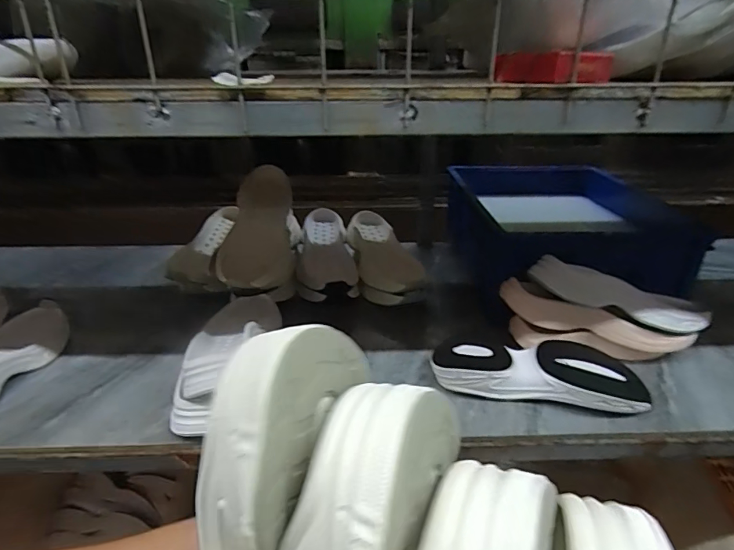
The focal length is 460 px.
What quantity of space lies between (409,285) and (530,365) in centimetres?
25.6

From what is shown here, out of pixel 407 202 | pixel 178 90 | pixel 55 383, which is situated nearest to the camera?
pixel 178 90

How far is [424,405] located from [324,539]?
0.218 ft

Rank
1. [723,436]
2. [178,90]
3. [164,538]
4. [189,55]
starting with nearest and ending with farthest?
1. [164,538]
2. [178,90]
3. [723,436]
4. [189,55]

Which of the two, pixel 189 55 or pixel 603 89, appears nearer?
pixel 603 89

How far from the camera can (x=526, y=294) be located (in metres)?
0.676

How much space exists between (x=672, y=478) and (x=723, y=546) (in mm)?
363

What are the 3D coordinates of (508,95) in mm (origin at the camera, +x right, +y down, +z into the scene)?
(116, -148, 378)

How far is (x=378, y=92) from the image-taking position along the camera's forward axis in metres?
0.378

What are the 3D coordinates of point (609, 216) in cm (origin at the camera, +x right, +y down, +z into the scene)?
(58.8, -14.3, 111.6)

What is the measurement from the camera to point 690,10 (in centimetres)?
35.4

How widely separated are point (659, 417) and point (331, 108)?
0.553 m

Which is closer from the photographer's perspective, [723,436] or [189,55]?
[723,436]

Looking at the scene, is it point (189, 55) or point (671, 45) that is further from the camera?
point (189, 55)

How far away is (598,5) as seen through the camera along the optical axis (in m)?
0.373

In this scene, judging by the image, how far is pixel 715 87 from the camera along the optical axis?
376 mm

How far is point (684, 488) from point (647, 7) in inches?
49.77

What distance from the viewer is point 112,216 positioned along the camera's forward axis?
1.899 metres

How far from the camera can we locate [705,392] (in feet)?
2.070

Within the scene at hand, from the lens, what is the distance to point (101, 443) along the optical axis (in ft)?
1.804

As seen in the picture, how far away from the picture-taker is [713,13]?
356mm

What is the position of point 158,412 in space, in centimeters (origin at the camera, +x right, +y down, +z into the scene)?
(-27.1, 17.9, 59.7)

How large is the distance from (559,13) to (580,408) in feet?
1.469
